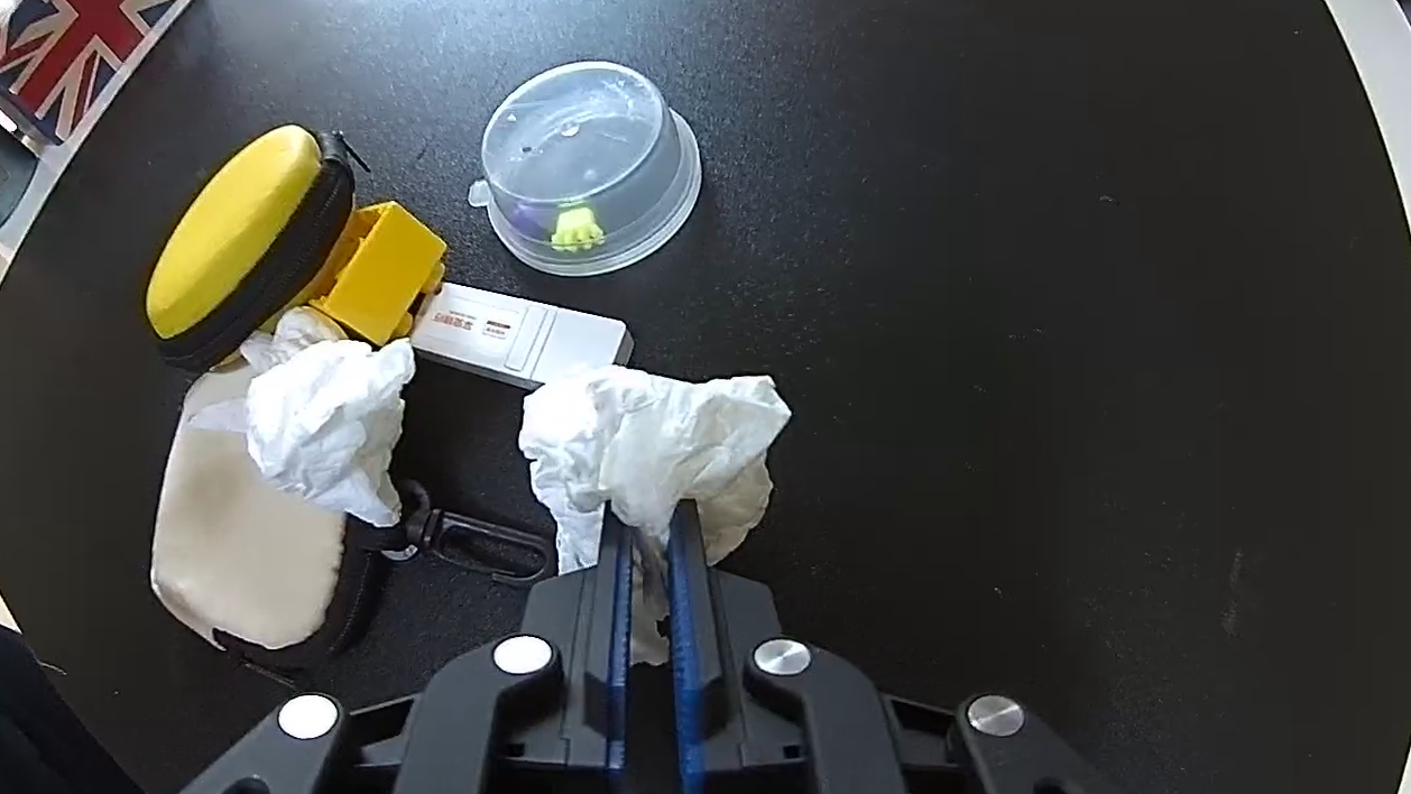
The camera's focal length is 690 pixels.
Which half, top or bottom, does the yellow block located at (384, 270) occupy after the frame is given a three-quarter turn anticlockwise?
Top.

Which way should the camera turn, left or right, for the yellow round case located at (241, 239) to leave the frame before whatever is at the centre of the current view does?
Right.

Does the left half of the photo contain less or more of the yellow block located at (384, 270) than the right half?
More.

